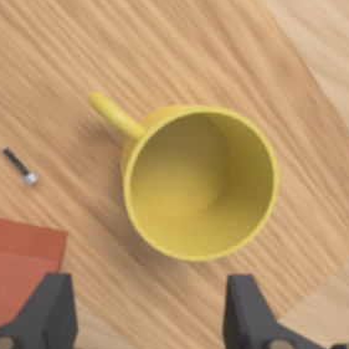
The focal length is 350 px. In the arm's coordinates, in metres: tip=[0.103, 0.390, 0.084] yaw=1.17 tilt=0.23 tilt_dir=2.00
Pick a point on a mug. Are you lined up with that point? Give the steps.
Mug: pixel (194, 178)
Going straight down, the gripper lands at: (131, 205)
Offset right in the image ≈ 0.054 m
Offset up in the image ≈ -0.002 m
Image right, in the arm's axes = (cos(yaw), sin(yaw)) = (cos(1.17), sin(1.17)) = (0.390, 0.921)
Image up, in the arm's axes = (-sin(yaw), cos(yaw)) = (-0.921, 0.390)
Move = offset right × image right + offset up × image up = 0.054 × (0.390, 0.921) + (-0.002) × (-0.921, 0.390) = (0.023, 0.049) m
Target = tip + move = (0.103, 0.390) + (0.023, 0.049) = (0.126, 0.439) m
Length of the move = √(0.023² + 0.049²) = 0.054 m
Lined up (within 0.02 m)? 0.054 ≥ 0.02, so no
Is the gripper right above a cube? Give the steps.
Cube: pixel (1, 271)
Going straight down, the gripper lands at: (131, 205)
Offset right in the image ≈ -0.080 m
Offset up in the image ≈ -0.048 m
Image right, in the arm's axes = (cos(yaw), sin(yaw)) = (cos(1.17), sin(1.17)) = (0.390, 0.921)
Image up, in the arm's axes = (-sin(yaw), cos(yaw)) = (-0.921, 0.390)
Move = offset right × image right + offset up × image up = -0.080 × (0.390, 0.921) + (-0.048) × (-0.921, 0.390) = (0.013, -0.092) m
Target = tip + move = (0.103, 0.390) + (0.013, -0.092) = (0.116, 0.298) m
Length of the move = √(0.013² + (-0.092)²) = 0.093 m
Lined up (within 0.02 m)? 0.093 ≥ 0.02, so no
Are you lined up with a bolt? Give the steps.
Bolt: pixel (27, 175)
Going straight down, the gripper lands at: (131, 205)
Offset right in the image ≈ -0.071 m
Offset up in the image ≈ 0.004 m
Image right, in the arm's axes = (cos(yaw), sin(yaw)) = (cos(1.17), sin(1.17)) = (0.390, 0.921)
Image up, in the arm's axes = (-sin(yaw), cos(yaw)) = (-0.921, 0.390)
Move = offset right × image right + offset up × image up = -0.071 × (0.390, 0.921) + 0.004 × (-0.921, 0.390) = (-0.031, -0.064) m
Target = tip + move = (0.103, 0.390) + (-0.031, -0.064) = (0.072, 0.326) m
Length of the move = √((-0.031)² + (-0.064)²) = 0.071 m
Lined up (within 0.02 m)? 0.071 ≥ 0.02, so no
